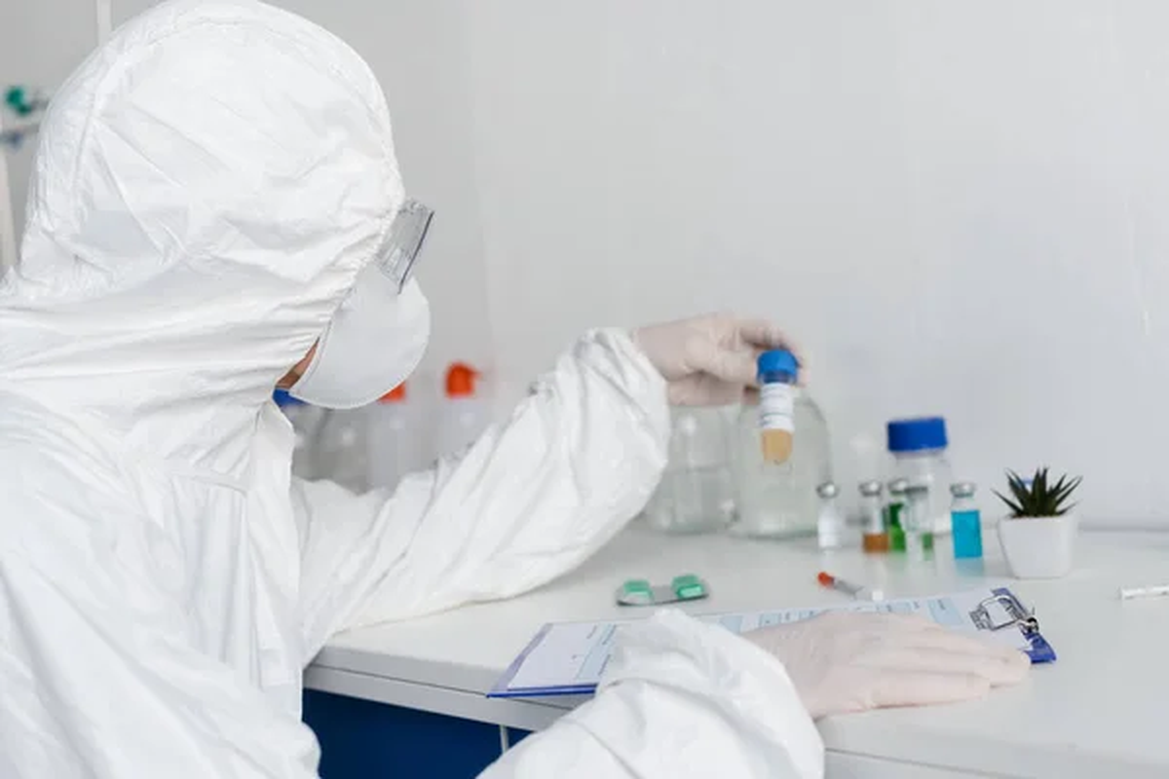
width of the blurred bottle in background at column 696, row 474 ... 2.3 in.
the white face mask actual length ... 5.8 in.
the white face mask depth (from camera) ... 46.0 in.
